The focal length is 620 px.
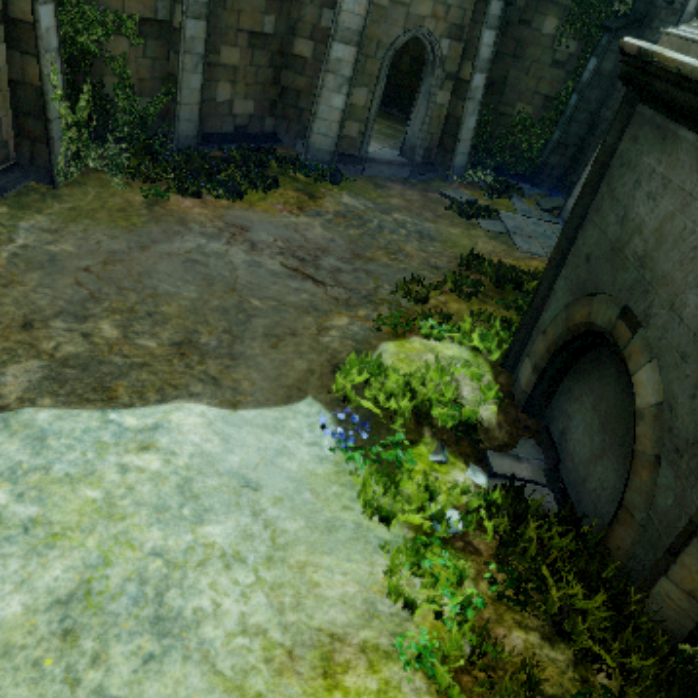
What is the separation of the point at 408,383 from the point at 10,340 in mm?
5271

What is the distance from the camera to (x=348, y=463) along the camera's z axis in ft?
24.9

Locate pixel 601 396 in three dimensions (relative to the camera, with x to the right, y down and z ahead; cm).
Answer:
(317, 56, 782)

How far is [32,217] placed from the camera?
11.0m

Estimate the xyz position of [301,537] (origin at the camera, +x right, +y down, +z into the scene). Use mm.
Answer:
(-461, 1817, 6332)

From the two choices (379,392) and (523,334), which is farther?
(523,334)

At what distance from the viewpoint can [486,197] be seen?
18.2 metres

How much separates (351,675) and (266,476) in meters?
2.31

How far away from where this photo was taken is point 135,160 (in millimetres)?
12683

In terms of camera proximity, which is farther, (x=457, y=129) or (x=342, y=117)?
(x=457, y=129)

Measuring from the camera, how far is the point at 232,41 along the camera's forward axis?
49.9 ft

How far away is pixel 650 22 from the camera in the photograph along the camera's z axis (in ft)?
56.0

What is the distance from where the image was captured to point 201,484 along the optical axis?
6.57 metres

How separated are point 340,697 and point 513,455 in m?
4.40

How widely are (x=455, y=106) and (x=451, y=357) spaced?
11742 mm

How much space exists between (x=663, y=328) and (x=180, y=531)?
515 centimetres

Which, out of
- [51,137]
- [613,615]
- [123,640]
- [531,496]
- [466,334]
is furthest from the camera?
[51,137]

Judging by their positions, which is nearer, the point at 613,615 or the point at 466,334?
the point at 613,615

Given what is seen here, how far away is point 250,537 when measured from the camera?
6156 mm

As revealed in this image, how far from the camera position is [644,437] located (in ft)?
20.7

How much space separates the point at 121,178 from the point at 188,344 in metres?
5.97

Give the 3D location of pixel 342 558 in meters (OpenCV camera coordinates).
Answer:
(-0.06, 1.99, 6.22)

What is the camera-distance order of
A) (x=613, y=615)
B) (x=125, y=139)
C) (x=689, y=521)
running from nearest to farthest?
(x=689, y=521), (x=613, y=615), (x=125, y=139)
